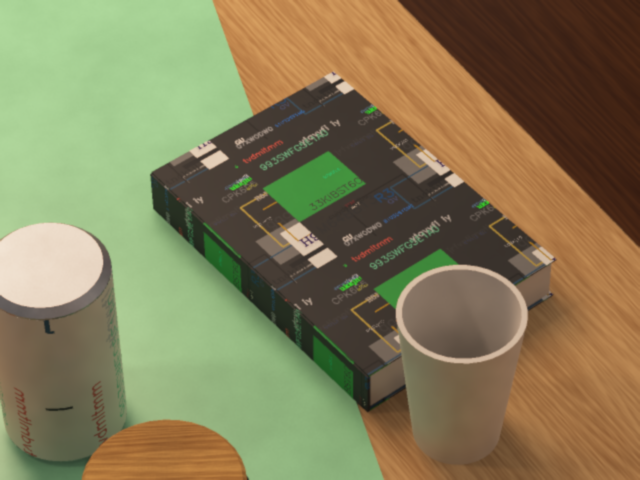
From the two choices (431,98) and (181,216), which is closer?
(181,216)

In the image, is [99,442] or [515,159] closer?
[99,442]

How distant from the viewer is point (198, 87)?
150.1 cm

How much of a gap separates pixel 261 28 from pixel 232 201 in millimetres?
184

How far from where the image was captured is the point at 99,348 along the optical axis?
4.099 ft

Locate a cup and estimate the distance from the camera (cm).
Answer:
(459, 328), 129.5 cm

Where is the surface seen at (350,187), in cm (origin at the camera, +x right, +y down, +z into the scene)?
(1.7, -3.0, 139.9)

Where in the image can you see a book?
(337, 227)

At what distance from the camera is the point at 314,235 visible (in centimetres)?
137.3

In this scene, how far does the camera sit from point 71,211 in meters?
1.43

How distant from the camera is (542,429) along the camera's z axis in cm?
131.6

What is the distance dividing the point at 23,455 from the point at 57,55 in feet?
1.03

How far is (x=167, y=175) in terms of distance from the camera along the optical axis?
1.41m

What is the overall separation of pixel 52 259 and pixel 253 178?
0.20m

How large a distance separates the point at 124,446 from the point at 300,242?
0.764ft

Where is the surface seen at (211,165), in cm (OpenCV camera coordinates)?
(-6.2, -4.3, 141.2)

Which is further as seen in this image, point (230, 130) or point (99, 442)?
point (230, 130)

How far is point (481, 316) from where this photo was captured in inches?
50.63

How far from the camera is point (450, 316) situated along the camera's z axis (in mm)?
1290
